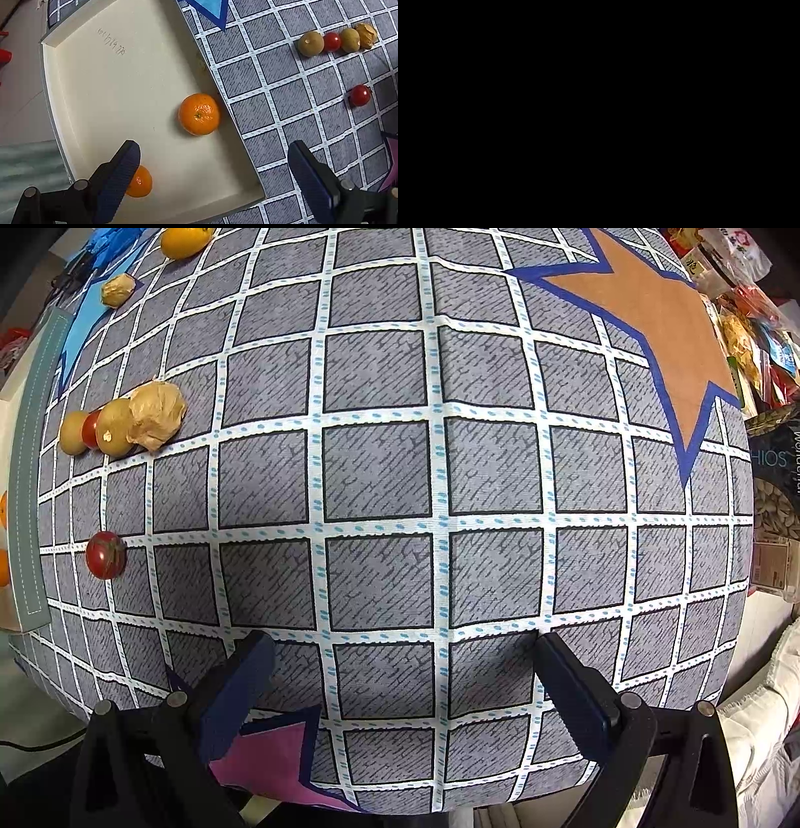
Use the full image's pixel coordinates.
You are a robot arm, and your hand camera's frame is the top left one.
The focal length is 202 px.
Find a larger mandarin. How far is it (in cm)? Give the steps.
Pixel: (199, 114)
Edges: (186, 97), (212, 132)
Apparent size = sqrt((212 - 186)**2 + (132 - 97)**2) = 44 px
Physical size ~ 3.9 cm
Distance = focal length * physical size / apparent size = 202 * 3.9 / 44 = 17.9 cm
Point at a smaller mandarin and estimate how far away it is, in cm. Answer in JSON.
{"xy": [139, 182], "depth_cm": 17.8}
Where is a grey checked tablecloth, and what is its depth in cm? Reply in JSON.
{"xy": [299, 74], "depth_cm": 19.6}
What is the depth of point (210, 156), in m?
0.198
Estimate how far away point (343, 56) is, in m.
0.192
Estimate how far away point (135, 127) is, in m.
0.210
